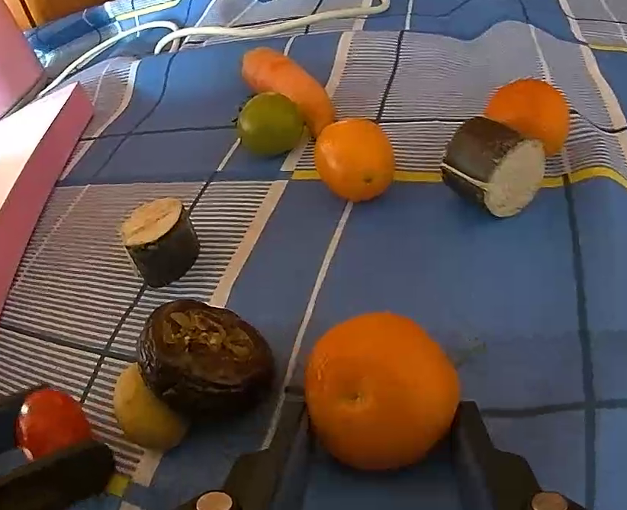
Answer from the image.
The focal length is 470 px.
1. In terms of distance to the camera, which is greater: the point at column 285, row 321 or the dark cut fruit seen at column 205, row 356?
The point at column 285, row 321.
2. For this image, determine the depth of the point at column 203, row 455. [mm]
Approximately 134 mm.
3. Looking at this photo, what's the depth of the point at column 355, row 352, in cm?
Approximately 10.6 cm.
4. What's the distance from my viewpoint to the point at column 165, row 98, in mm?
Approximately 328 mm.
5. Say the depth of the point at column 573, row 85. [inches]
Approximately 8.8 in.
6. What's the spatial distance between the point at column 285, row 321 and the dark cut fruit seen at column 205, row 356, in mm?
Approximately 43 mm.
